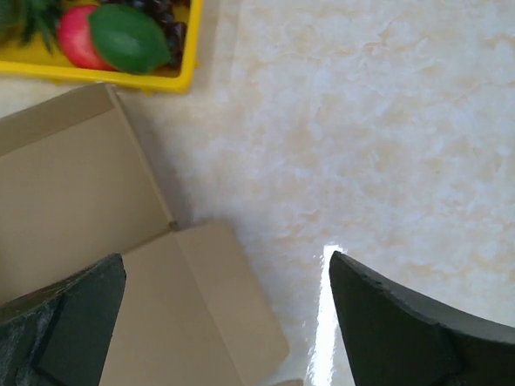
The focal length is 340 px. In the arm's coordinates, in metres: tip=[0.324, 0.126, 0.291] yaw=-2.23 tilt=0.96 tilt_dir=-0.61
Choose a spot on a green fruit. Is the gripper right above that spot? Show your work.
Green fruit: at (128, 39)
Where the gripper would land: (245, 248)
Error right in the picture ≈ -0.116 m
Error up in the picture ≈ 0.211 m
Picture right, in the arm's axes = (cos(yaw), sin(yaw)) = (cos(-2.23), sin(-2.23)) = (-0.612, -0.790)
Picture up, in the arm's axes = (-sin(yaw), cos(yaw)) = (0.790, -0.612)
Move = error right * picture right + error up * picture up = -0.116 * (-0.612, -0.790) + 0.211 * (0.790, -0.612) = (0.238, -0.037) m
New position = tip + move = (0.324, 0.126) + (0.238, -0.037) = (0.562, 0.089) m
Length of the move = sqrt(0.238^2 + (-0.037)^2) = 0.241 m
Lined up (within 0.02 m)? 0.241 >= 0.02, so no
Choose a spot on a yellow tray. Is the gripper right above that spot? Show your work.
Yellow tray: at (53, 70)
Where the gripper would land: (245, 248)
Error right in the picture ≈ -0.223 m
Error up in the picture ≈ 0.206 m
Picture right, in the arm's axes = (cos(yaw), sin(yaw)) = (cos(-2.23), sin(-2.23)) = (-0.612, -0.790)
Picture up, in the arm's axes = (-sin(yaw), cos(yaw)) = (0.790, -0.612)
Move = error right * picture right + error up * picture up = -0.223 * (-0.612, -0.790) + 0.206 * (0.790, -0.612) = (0.299, 0.050) m
New position = tip + move = (0.324, 0.126) + (0.299, 0.050) = (0.623, 0.176) m
Length of the move = sqrt(0.299^2 + 0.050^2) = 0.303 m
Lined up (within 0.02 m)? 0.303 >= 0.02, so no
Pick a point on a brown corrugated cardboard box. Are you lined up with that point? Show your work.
Brown corrugated cardboard box: at (58, 192)
Where the gripper would land: (245, 248)
Error right in the picture ≈ -0.239 m
Error up in the picture ≈ 0.070 m
Picture right, in the arm's axes = (cos(yaw), sin(yaw)) = (cos(-2.23), sin(-2.23)) = (-0.612, -0.790)
Picture up, in the arm's axes = (-sin(yaw), cos(yaw)) = (0.790, -0.612)
Move = error right * picture right + error up * picture up = -0.239 * (-0.612, -0.790) + 0.070 * (0.790, -0.612) = (0.202, 0.146) m
New position = tip + move = (0.324, 0.126) + (0.202, 0.146) = (0.526, 0.272) m
Length of the move = sqrt(0.202^2 + 0.146^2) = 0.249 m
Lined up (within 0.02 m)? 0.249 >= 0.02, so no
